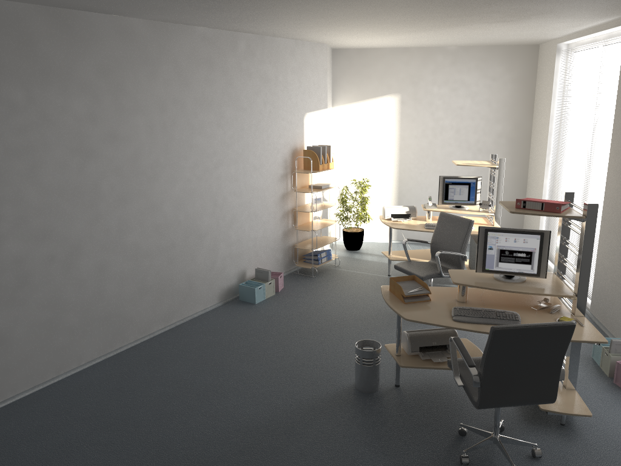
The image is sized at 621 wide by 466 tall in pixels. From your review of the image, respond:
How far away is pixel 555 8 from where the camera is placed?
4.46 meters

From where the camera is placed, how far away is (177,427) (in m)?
3.88

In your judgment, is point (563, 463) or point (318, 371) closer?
point (563, 463)

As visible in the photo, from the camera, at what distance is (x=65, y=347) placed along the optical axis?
4593 mm

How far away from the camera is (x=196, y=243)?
5.74m

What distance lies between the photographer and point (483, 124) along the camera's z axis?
8117mm

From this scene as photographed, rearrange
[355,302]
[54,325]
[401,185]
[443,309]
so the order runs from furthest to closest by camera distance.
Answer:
[401,185] > [355,302] > [54,325] > [443,309]

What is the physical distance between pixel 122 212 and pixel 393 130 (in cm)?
474

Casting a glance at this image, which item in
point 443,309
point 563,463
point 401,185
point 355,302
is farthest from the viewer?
point 401,185

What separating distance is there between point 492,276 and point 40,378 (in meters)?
3.78

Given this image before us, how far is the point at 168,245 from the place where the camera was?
5411 millimetres

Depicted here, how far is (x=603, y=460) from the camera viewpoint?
348cm

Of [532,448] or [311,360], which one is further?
[311,360]

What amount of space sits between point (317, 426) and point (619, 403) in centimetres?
233

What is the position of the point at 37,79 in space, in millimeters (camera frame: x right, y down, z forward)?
(-2079, -1173, 4102)

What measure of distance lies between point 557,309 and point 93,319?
3.86 m

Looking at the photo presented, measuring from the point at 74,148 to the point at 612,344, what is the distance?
4.74m

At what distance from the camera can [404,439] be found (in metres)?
3.71

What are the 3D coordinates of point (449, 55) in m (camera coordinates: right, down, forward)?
(2.05, -2.62, 7.93)

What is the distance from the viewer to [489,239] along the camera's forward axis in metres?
4.17

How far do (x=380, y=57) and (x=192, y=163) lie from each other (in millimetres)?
3879

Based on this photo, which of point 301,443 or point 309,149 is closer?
point 301,443

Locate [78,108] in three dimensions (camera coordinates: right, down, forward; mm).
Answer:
(-1902, -1022, 4410)
